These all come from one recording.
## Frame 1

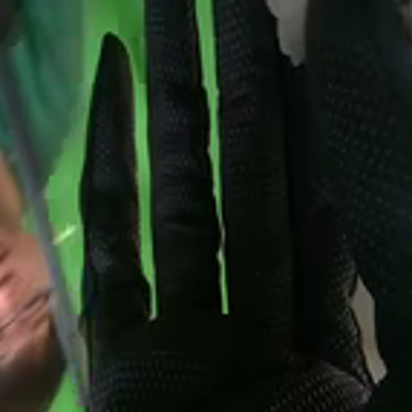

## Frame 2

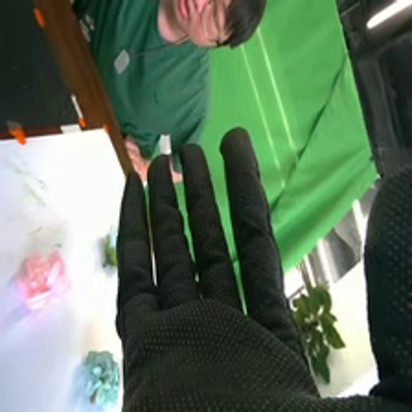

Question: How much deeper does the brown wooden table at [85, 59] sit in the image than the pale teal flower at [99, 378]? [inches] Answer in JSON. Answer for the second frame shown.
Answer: {"value_in": 8.6}

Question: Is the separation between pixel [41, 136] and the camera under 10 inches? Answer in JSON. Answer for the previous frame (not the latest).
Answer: {"value": false}

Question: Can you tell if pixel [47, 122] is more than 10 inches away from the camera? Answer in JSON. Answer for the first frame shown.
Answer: {"value": true}

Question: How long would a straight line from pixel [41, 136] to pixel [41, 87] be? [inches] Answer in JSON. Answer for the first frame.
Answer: {"value_in": 2.1}

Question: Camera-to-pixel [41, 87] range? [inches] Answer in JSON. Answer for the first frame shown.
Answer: {"value_in": 24.8}

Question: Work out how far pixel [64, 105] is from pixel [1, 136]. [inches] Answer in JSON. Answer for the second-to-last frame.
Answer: {"value_in": 4.7}

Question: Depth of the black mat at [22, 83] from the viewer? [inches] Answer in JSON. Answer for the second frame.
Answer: {"value_in": 10.8}

